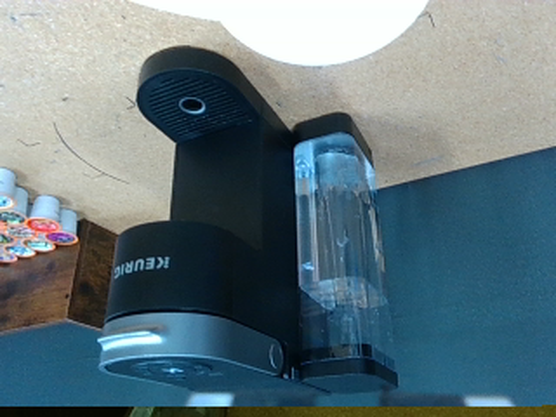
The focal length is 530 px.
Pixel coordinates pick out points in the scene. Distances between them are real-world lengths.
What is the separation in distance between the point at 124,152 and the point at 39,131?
10.4cm

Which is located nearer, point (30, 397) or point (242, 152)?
point (242, 152)

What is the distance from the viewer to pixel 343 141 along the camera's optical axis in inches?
24.96

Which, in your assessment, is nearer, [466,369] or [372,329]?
[372,329]

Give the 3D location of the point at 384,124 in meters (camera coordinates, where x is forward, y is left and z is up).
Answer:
(0.666, -0.122, 0.104)

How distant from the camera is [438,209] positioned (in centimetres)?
76.3

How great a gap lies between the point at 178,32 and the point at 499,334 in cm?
51.5

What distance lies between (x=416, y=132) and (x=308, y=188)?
0.553ft

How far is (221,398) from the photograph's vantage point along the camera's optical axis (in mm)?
793

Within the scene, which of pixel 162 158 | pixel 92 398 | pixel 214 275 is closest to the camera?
pixel 214 275

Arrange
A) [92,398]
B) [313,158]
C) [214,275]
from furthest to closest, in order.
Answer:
1. [92,398]
2. [313,158]
3. [214,275]

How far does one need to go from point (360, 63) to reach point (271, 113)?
0.121 metres

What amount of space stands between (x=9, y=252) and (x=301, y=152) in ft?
1.867

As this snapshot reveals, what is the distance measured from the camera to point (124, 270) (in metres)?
0.447

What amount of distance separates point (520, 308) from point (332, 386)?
275mm

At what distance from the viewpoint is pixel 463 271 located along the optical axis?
0.713m

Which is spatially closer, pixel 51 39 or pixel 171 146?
pixel 51 39

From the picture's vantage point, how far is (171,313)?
16.41 inches

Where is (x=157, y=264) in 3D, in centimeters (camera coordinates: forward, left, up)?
(43.7, 10.6, -4.7)

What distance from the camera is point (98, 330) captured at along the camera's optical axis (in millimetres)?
881

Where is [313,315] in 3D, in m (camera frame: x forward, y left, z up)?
(0.553, -0.028, -0.112)

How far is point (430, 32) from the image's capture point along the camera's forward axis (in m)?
0.532

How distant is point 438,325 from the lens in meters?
0.701
